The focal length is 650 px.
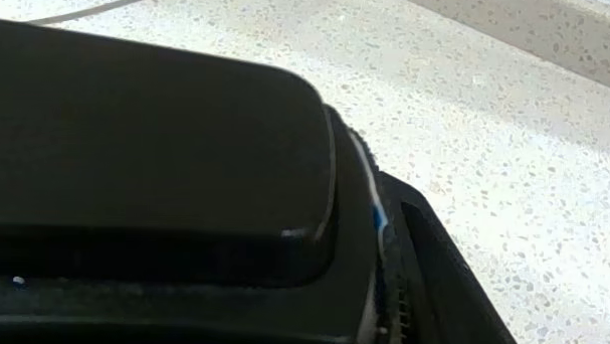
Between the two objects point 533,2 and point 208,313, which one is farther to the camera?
point 533,2

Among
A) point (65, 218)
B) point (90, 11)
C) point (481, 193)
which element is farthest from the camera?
point (90, 11)

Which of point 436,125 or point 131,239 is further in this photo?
point 436,125

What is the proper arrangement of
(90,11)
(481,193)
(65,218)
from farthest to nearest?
(90,11)
(481,193)
(65,218)

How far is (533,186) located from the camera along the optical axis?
1.150 ft

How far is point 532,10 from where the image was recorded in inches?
16.76

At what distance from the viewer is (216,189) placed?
0.06 m

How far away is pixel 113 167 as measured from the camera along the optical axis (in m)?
0.06

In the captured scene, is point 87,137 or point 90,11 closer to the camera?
point 87,137

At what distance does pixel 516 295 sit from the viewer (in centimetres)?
29.7

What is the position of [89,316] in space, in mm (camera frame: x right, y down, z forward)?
(-19, 13, 55)

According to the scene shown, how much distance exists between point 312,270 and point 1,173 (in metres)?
0.03

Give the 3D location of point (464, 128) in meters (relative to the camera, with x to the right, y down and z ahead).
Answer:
(0.090, -0.024, 0.379)

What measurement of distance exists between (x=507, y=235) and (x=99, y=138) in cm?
28.6

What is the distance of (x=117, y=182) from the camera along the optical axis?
61 mm

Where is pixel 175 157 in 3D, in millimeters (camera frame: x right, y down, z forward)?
(-13, -1, 66)

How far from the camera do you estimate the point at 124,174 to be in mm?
62

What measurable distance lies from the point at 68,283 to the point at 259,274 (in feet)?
0.06

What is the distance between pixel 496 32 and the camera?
446mm

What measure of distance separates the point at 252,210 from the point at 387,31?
39.5cm

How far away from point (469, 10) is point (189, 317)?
42.7cm

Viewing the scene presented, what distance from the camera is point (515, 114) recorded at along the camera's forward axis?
39.3 centimetres
